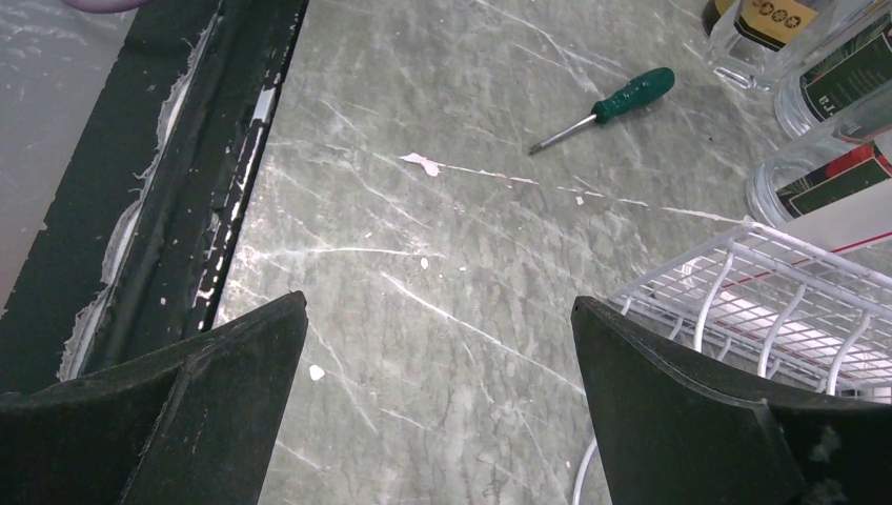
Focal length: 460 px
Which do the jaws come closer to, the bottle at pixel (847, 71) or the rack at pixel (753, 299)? the rack
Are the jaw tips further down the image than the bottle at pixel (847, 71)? yes
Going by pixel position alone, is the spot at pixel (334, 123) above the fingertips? yes
